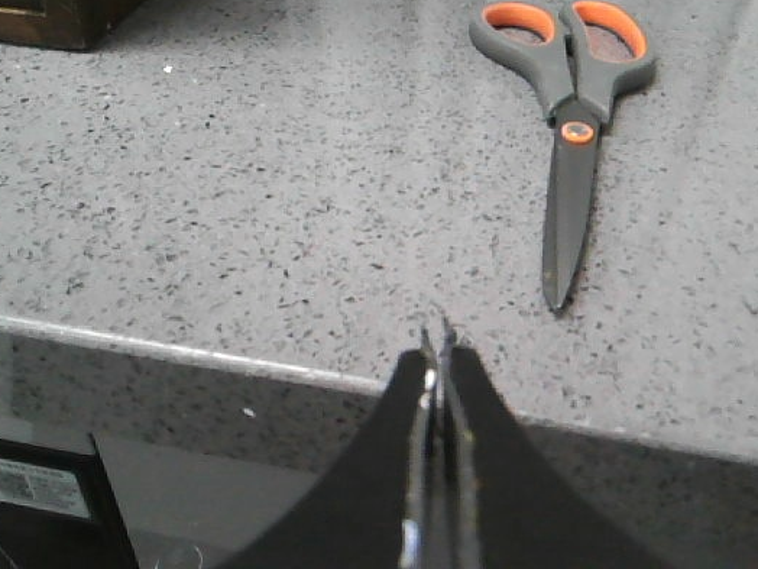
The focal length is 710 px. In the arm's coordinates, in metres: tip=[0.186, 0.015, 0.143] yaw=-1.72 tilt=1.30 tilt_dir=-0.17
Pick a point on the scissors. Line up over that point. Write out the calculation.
Scissors: at (622, 68)
Where the gripper would land: (438, 530)
Gap right in the picture: about 0.076 m
Gap up in the picture: about 0.185 m
Picture right, in the arm's axes = (cos(yaw), sin(yaw)) = (cos(-1.72), sin(-1.72)) = (-0.149, -0.989)
Picture up, in the arm's axes = (-sin(yaw), cos(yaw)) = (0.989, -0.149)
Move = gap right * picture right + gap up * picture up = 0.076 * (-0.149, -0.989) + 0.185 * (0.989, -0.149) = (0.172, -0.103) m
Target = tip + move = (0.186, 0.015) + (0.172, -0.103) = (0.358, -0.088) m
Length of the move = sqrt(0.172^2 + (-0.103)^2) = 0.200 m
Lined up to begin with (within 0.02 m)? 0.200 >= 0.02, so no
